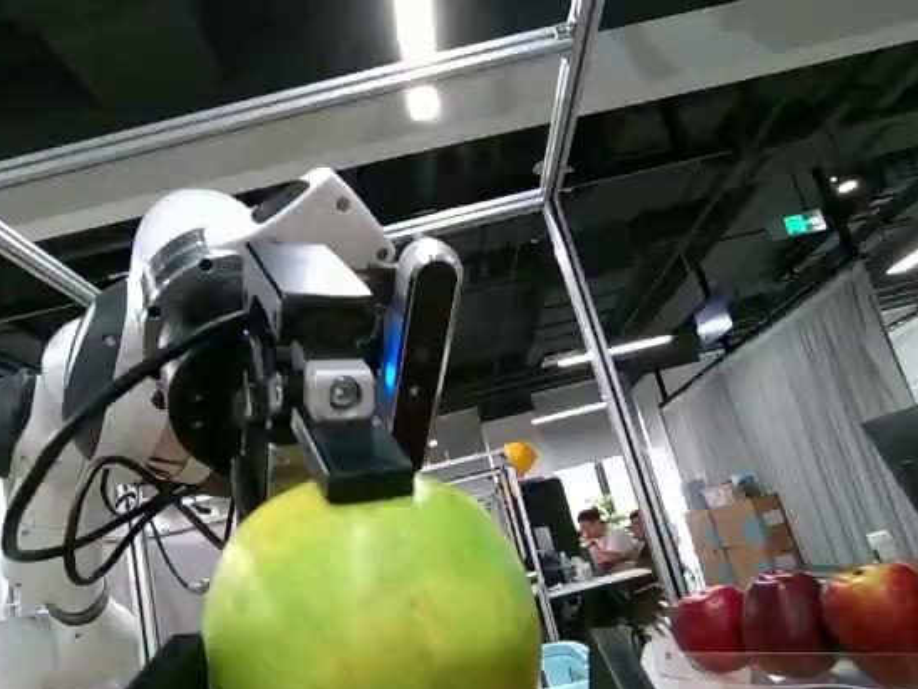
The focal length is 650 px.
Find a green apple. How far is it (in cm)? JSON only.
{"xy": [372, 627], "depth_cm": 10.9}
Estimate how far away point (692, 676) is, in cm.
59.3
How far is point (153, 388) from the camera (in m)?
0.339
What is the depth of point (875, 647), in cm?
45.8
